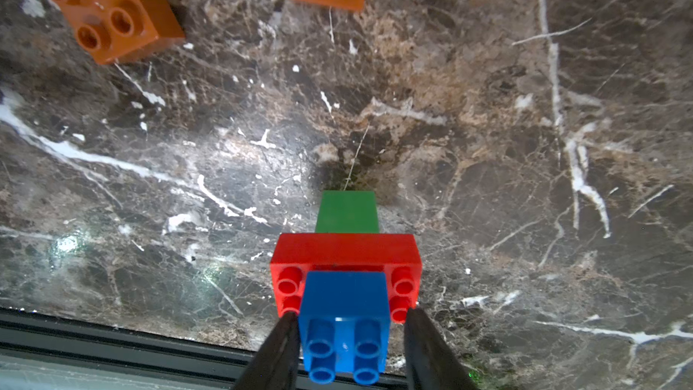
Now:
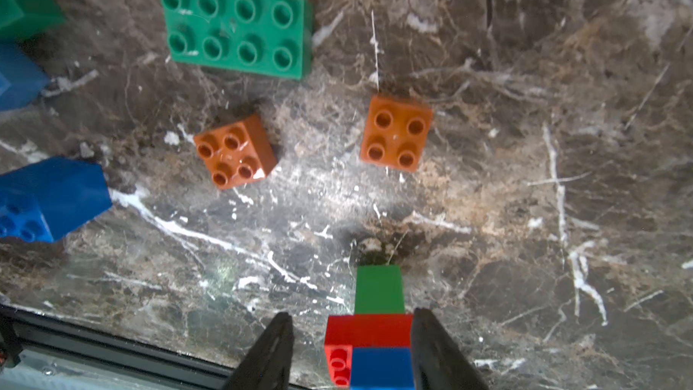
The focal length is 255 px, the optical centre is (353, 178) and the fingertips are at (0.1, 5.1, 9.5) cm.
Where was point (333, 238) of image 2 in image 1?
[276, 148]
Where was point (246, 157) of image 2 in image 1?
[121, 1]
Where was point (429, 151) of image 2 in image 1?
[383, 1]
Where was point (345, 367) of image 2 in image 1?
[297, 293]
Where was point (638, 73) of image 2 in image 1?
out of view
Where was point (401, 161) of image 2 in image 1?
out of view
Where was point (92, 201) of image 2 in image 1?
out of view
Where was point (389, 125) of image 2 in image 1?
out of view
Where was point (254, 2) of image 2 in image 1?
out of view
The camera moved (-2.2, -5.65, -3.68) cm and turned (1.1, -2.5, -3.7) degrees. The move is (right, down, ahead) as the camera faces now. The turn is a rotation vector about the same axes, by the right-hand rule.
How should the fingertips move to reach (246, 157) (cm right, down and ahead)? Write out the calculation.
Same point in image 1: (121, 1)
Lens distortion: small
With the camera's turn undone = (121, 1) rotated by (-1.1, 2.5, 3.7) degrees = (154, 1)
Disparity in y = 1 - 157 = -156 px
Pixels from centre = 1 - 178 = -177 px
Depth = (focal length * move down - pixels from centre * move ahead) / disparity = (255 * (-5.65) - (-177) * (-3.68)) / (-156) = (-1440.75 - 651.36) / (-156) = -2092.11 / (-156) = 13.4 cm
Right of the camera = (x - centre x) * depth / focal length = (246 - 353) * 13.4 / 255 = -5.6 cm
Down from the camera = (y - centre y) * depth / focal length = (157 - 178) * 13.4 / 255 = -1.1 cm
From the fingertips = (right, down, depth) - fingertips = (-5.6, -1.1, 13.4) - (0.1, 5.1, 9.5) = (-5.7, -6.2, 3.9) cm
Would closing now pinch that exact spot? no
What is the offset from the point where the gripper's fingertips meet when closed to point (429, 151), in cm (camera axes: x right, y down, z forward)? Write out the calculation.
Same point in image 1: (383, 1)
Lens distortion: small
With the camera's turn undone = (383, 1) rotated by (-1.1, 2.5, 3.7) degrees = (405, 10)
Disparity in y = 10 - 151 = -141 px
Pixels from centre = 10 - 178 = -168 px
Depth = (focal length * move down - pixels from centre * move ahead) / disparity = (255 * (-5.65) - (-168) * (-3.68)) / (-141) = (-1440.75 - 618.24) / (-141) = -2058.99 / (-141) = 14.6 cm
Right of the camera ≈ 4.3 cm
Down from the camera ≈ -1.4 cm
From the fingertips = (right, down, depth) - fingertips = (4.3, -1.4, 14.6) - (0.1, 5.1, 9.5) = (4.2, -6.5, 5.1) cm
Would closing now pinch that exact spot? no
